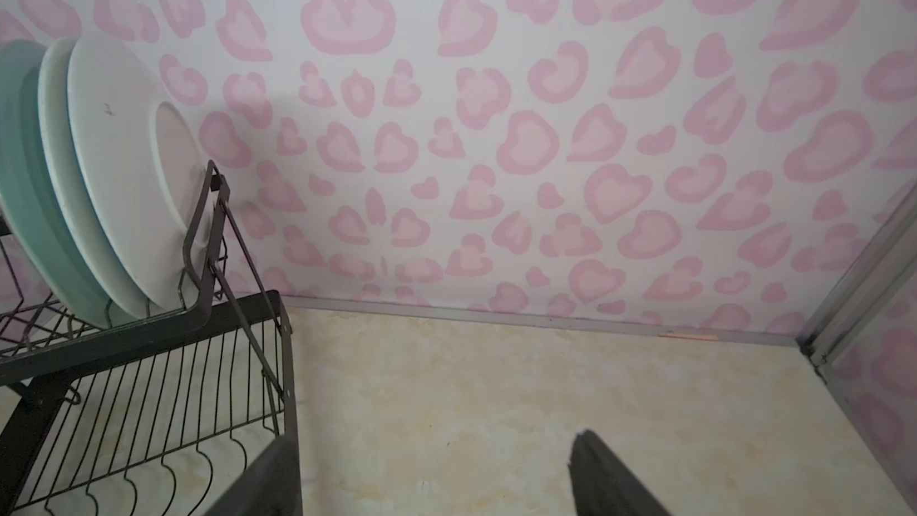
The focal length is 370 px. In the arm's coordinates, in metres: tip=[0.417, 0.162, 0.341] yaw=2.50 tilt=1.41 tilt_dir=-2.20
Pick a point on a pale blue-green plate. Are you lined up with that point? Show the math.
Pale blue-green plate: pixel (12, 148)
Going straight down, the gripper lands: below the picture
Gap right in the picture ~ -0.231 m
Gap up in the picture ~ 0.145 m
Picture right, in the arm's axes = (cos(yaw), sin(yaw)) = (cos(2.50), sin(2.50)) = (-0.801, 0.598)
Picture up, in the arm's axes = (-sin(yaw), cos(yaw)) = (-0.598, -0.801)
Move = gap right * picture right + gap up * picture up = -0.231 * (-0.801, 0.598) + 0.145 * (-0.598, -0.801) = (0.098, -0.254) m
Goal = tip + move = (0.417, 0.162) + (0.098, -0.254) = (0.515, -0.092) m
Distance to move = sqrt(0.098**2 + (-0.254)**2) = 0.272 m
Lined up (within 0.02 m)? 0.272 >= 0.02, so no
